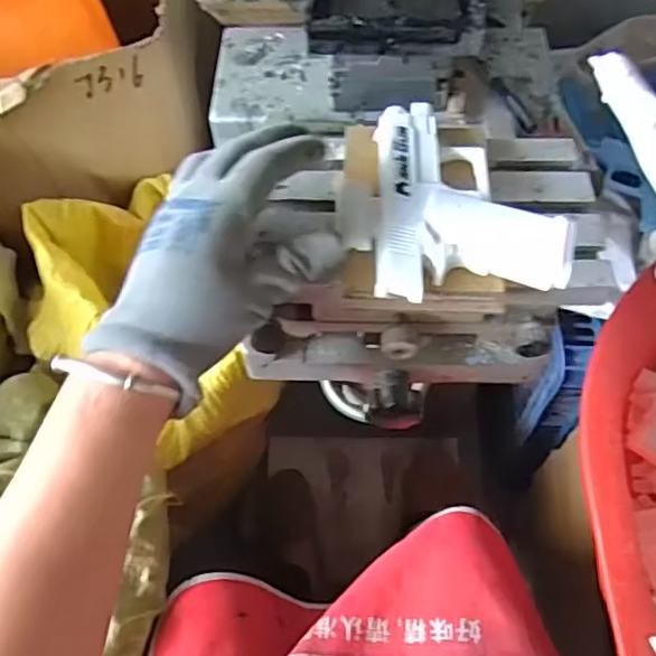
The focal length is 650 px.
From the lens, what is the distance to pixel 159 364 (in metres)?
0.30

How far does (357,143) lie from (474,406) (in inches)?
31.10

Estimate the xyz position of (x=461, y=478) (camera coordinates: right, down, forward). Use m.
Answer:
(0.223, 0.251, 1.091)

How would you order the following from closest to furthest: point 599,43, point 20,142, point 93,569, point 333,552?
point 93,569
point 20,142
point 599,43
point 333,552

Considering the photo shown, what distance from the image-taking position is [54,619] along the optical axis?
272 millimetres

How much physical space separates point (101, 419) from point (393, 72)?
14.36 inches

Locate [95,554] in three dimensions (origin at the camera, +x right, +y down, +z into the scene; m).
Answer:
(-0.103, 0.100, 0.289)

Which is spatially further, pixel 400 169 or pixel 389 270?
pixel 400 169

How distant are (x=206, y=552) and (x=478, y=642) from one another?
0.62 metres

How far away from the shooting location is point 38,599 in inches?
10.56

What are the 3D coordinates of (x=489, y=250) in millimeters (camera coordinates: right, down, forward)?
(88, -42, 356)

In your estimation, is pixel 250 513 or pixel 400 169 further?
pixel 250 513

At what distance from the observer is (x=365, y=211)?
36.7 cm

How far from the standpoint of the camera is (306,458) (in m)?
1.13

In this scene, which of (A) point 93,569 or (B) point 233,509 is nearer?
(A) point 93,569

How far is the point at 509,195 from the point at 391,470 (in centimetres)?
76.1

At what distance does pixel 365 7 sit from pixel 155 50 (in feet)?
0.89

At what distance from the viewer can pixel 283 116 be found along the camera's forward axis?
0.53 metres

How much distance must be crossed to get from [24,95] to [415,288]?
1.484 feet

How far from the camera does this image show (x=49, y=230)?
741 millimetres

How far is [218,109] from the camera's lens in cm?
55.3

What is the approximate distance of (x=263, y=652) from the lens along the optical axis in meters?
0.57

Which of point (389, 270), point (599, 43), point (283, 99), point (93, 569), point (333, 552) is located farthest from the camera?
point (333, 552)
